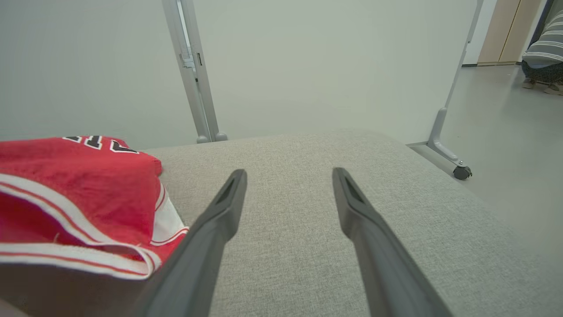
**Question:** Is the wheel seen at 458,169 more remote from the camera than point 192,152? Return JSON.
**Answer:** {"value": true}

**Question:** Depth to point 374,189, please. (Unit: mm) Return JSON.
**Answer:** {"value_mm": 298}

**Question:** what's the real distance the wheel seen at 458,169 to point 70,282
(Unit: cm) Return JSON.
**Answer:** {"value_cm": 119.1}

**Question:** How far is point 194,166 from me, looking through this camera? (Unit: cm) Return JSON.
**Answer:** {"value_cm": 34.8}

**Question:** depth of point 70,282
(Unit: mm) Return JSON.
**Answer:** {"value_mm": 191}

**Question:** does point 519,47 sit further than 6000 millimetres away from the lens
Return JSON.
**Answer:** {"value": false}

